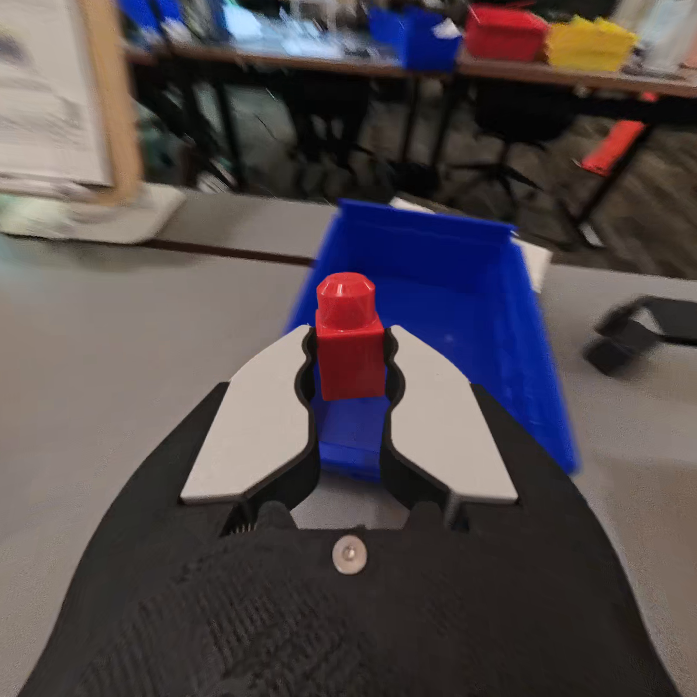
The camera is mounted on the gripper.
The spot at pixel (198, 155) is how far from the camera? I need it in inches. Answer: I'd estimate 69.3in.
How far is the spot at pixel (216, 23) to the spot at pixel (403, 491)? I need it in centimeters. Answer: Just about 175.9cm.
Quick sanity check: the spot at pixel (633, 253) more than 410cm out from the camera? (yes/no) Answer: No
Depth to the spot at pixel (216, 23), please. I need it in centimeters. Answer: The camera is 114.6cm from the spot at pixel (216, 23).
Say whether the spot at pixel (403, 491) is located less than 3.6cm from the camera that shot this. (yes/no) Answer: No
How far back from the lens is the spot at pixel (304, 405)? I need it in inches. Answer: Around 3.5in.
